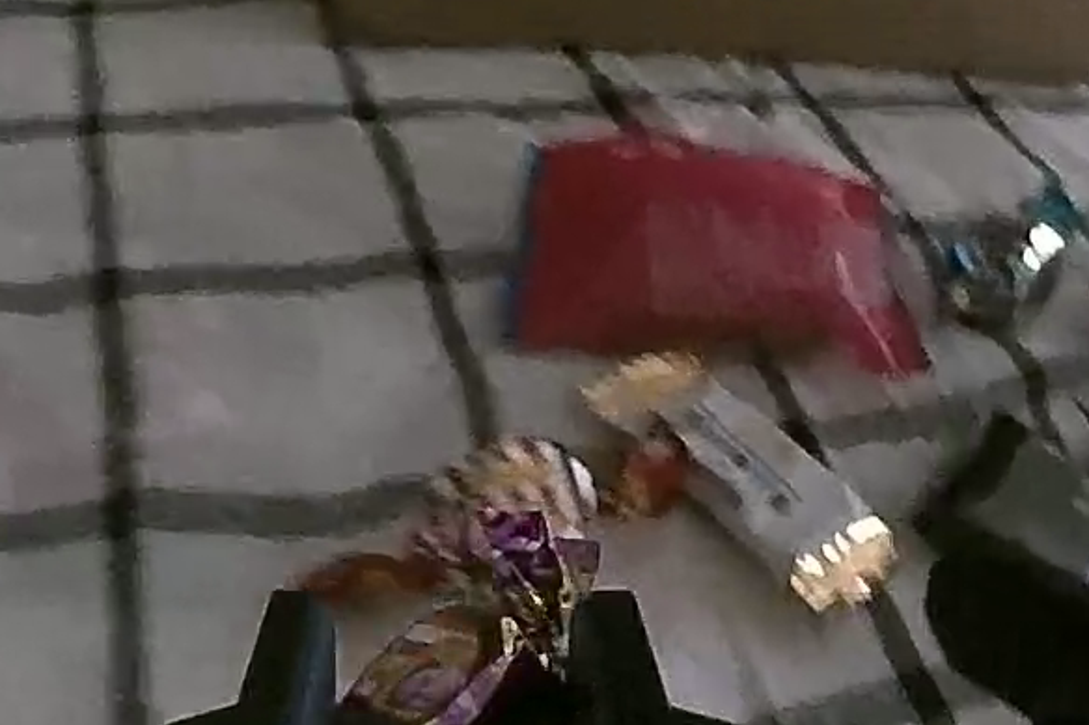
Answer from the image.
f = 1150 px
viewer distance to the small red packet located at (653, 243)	21cm
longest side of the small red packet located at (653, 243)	7cm
